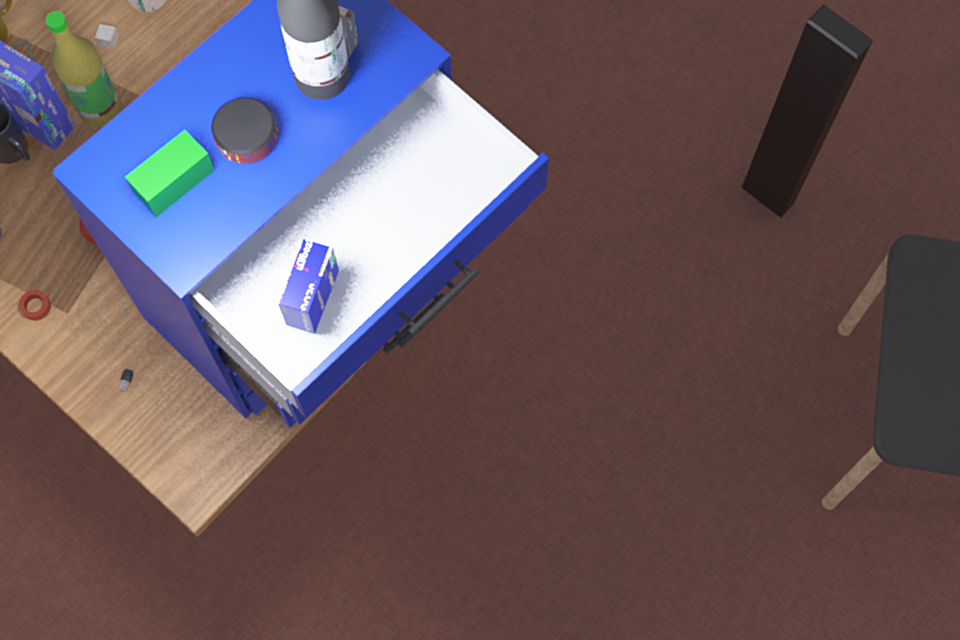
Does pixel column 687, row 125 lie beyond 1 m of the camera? yes
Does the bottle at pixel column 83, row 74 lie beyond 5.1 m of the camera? no
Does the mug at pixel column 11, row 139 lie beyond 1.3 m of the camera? yes
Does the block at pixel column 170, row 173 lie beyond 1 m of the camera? yes
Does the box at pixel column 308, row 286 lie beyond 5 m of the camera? no
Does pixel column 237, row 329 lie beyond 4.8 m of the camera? no
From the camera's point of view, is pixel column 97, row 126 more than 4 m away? no
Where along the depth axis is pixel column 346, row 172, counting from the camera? 2.10 m
